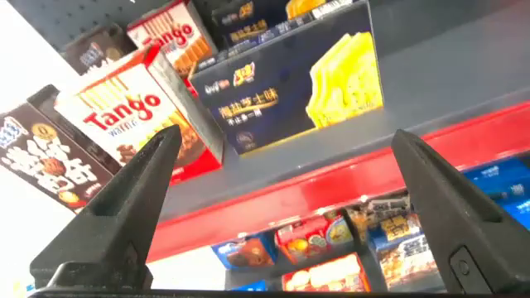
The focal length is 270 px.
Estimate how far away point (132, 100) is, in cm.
23.9
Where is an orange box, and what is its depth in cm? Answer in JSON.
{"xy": [131, 99], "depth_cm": 23.8}
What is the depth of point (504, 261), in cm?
6.5
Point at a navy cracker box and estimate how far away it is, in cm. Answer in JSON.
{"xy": [291, 82], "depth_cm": 23.8}
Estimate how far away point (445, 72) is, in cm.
26.8
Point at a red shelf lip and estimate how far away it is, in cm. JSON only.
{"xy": [489, 137], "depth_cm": 22.0}
